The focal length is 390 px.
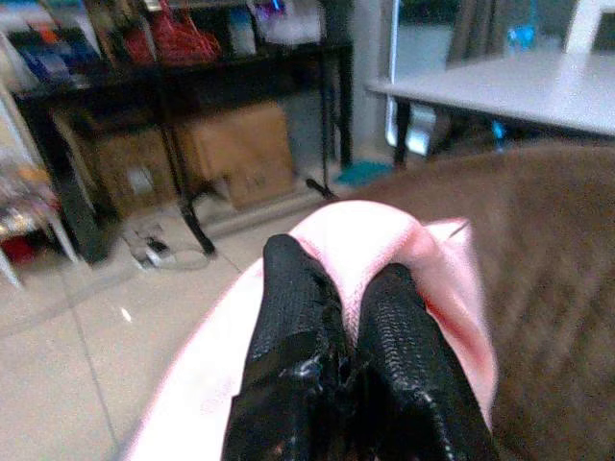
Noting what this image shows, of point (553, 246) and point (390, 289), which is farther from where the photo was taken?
point (553, 246)

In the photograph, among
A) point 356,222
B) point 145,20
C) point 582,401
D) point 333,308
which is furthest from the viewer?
point 145,20

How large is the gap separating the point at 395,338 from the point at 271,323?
2.0 cm

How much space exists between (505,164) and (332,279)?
496 mm

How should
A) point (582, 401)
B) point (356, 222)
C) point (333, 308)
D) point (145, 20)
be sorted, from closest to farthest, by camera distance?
point (333, 308), point (356, 222), point (582, 401), point (145, 20)

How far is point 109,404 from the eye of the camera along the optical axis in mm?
1029

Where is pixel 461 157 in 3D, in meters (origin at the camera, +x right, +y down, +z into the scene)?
(0.210, -0.098, 0.539)

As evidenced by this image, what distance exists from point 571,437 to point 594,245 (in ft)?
0.70

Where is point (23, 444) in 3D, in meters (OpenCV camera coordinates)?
(-0.698, 0.526, 0.958)

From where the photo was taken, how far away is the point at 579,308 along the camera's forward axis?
42.1 centimetres

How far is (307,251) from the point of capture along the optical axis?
85mm

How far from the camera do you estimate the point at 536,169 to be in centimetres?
47.4

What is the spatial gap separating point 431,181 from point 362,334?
1.564ft

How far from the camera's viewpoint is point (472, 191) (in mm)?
492

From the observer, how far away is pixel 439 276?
9.7 centimetres

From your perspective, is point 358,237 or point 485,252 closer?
point 358,237

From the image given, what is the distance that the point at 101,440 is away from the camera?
95.1cm

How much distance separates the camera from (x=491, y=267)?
473 mm

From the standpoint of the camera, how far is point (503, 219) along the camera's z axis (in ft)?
1.54

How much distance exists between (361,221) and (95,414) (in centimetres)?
118.1

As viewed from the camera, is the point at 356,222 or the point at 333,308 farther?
the point at 356,222

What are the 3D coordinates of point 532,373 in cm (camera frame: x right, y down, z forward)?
(26.0, 16.9, 45.5)

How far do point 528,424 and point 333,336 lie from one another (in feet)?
1.75
